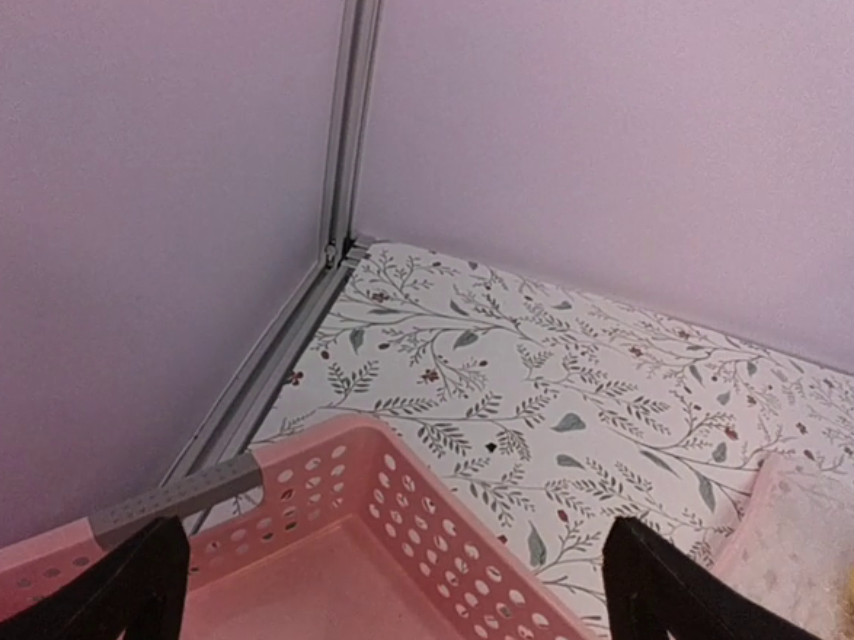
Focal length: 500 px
Question: Give the lateral move that would center the gripper on the basket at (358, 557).
(A) 0.8 inches to the right
(B) 0.8 inches to the left
Answer: B

Question: how far do the fingers have to go forward to get to the basket
(A) 4.1 inches
(B) 8.8 inches
Answer: A

Question: Please report the up or down distance, in the wrist camera image, between the gripper's pointing line and the basket.
(A) 6.0 inches down
(B) 6.0 inches up
Answer: A

